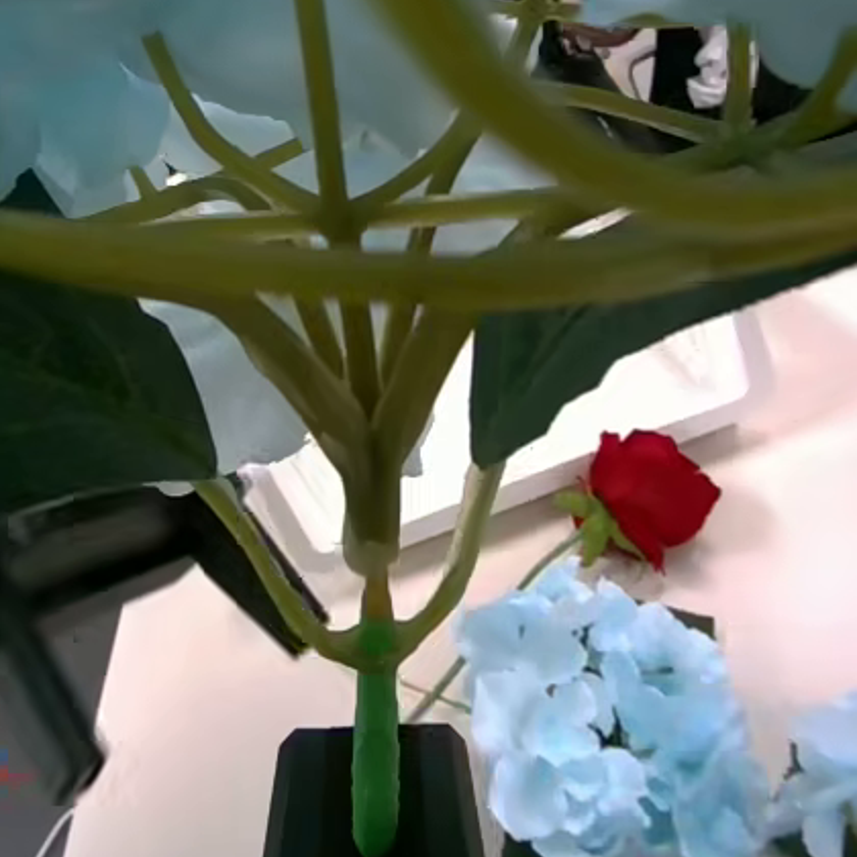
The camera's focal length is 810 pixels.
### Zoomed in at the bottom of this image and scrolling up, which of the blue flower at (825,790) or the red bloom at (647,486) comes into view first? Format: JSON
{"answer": "the blue flower"}

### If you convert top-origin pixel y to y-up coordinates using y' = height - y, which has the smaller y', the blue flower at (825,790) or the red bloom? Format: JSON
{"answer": "the blue flower"}

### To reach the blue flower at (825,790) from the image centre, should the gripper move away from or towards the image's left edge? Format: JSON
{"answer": "away from"}

